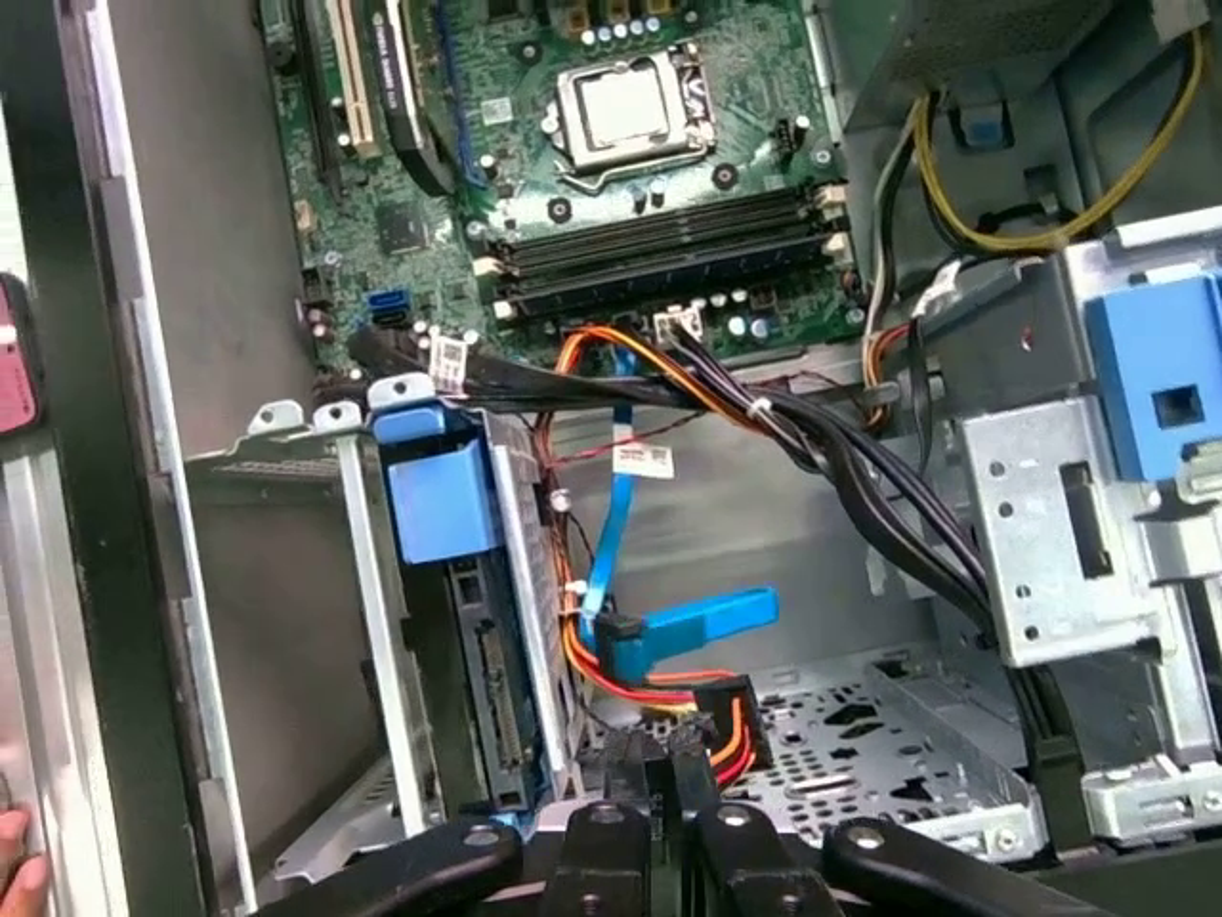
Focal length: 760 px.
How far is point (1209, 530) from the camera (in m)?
0.175
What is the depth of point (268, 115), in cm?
34.5
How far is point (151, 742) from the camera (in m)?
0.177
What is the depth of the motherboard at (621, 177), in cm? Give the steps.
Actual size ≈ 24.8 cm
Opposite edges: (291, 186), (843, 171)
Size in pixels = sqrt((843 - 291)^2 + (186 - 171)^2) = 552 px
Distance = focal length * actual size / size in pixels = 760 * 24.8 / 552 = 34.1 cm
